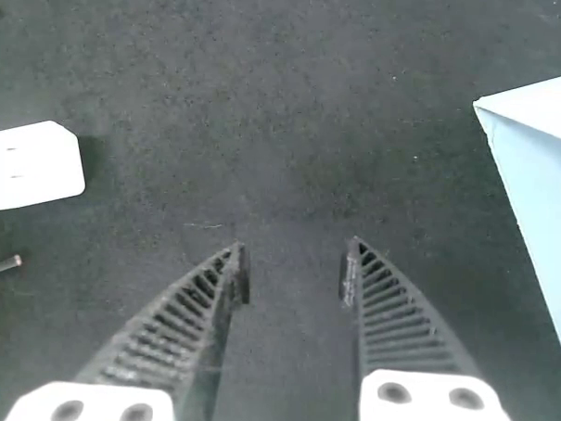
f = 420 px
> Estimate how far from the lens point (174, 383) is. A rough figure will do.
Approx. 8 centimetres
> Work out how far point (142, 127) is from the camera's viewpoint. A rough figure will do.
Approx. 19 centimetres
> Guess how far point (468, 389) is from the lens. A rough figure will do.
Approx. 8 centimetres
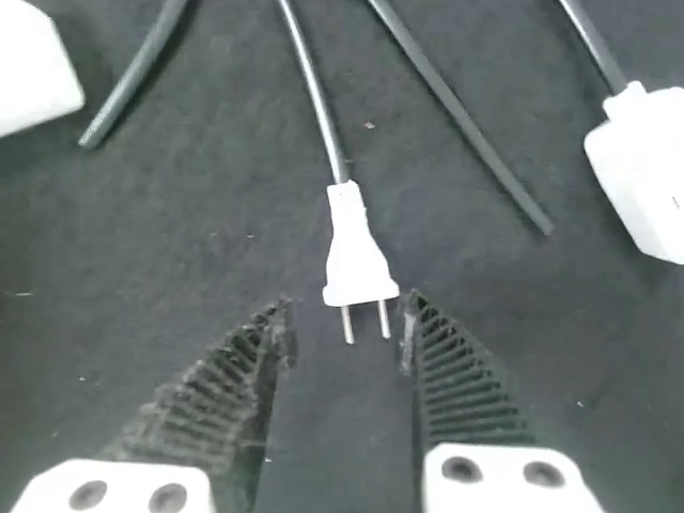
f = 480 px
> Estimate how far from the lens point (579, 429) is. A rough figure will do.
Approx. 18 centimetres
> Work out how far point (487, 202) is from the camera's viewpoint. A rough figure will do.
Approx. 16 centimetres
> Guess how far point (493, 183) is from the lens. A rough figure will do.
Approx. 16 centimetres
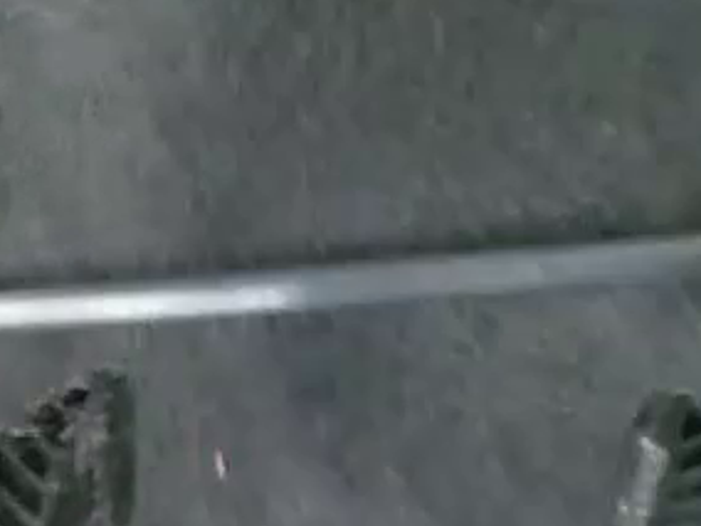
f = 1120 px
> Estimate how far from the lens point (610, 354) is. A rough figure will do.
Approx. 14 centimetres
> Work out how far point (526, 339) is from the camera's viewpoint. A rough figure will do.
Approx. 14 centimetres
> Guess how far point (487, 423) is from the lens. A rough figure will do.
Approx. 14 centimetres
